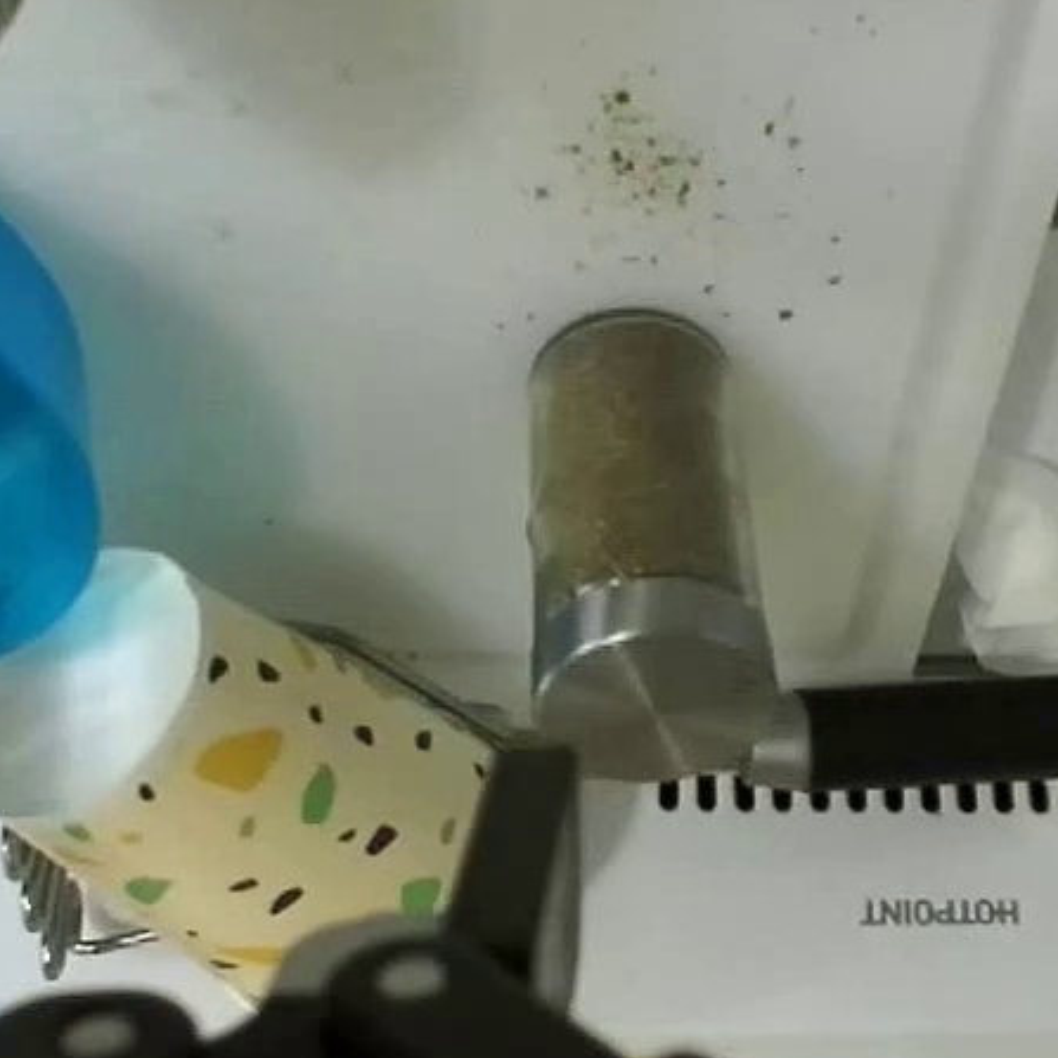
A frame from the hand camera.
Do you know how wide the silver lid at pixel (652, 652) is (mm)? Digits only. 43
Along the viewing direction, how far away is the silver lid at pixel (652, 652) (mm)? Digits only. 307
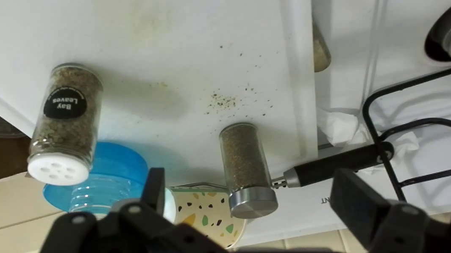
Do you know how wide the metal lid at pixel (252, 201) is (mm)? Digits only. 42
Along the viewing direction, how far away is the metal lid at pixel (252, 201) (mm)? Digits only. 276
